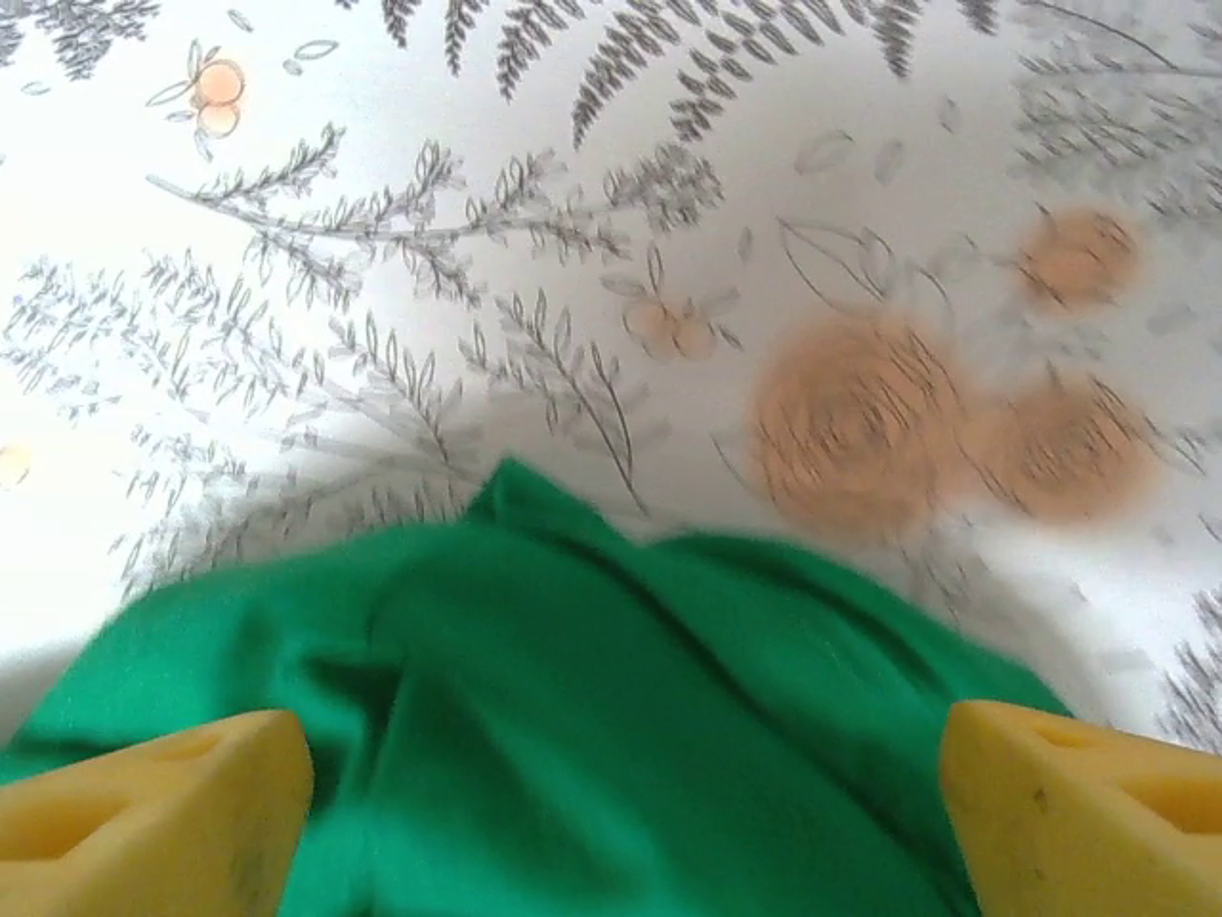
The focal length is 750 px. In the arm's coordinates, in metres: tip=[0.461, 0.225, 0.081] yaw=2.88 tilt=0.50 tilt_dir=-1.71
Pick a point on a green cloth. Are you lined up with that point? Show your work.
Green cloth: pixel (562, 717)
Spot straight below the gripper: (633, 696)
Offset right in the picture: about -0.011 m
Offset up in the picture: about -0.002 m
Picture right, in the arm's axes = (cos(yaw), sin(yaw)) = (cos(2.88), sin(2.88)) = (-0.966, 0.259)
Picture up, in the arm's axes = (-sin(yaw), cos(yaw)) = (-0.259, -0.966)
Move = offset right * picture right + offset up * picture up = -0.011 * (-0.966, 0.259) + (-0.002) * (-0.259, -0.966) = (0.011, -0.001) m
Target = tip + move = (0.461, 0.225) + (0.011, -0.001) = (0.472, 0.224) m
Distance to move = sqrt(0.011^2 + (-0.001)^2) = 0.011 m
Lined up (within 0.02 m)? 0.011 < 0.02, so yes
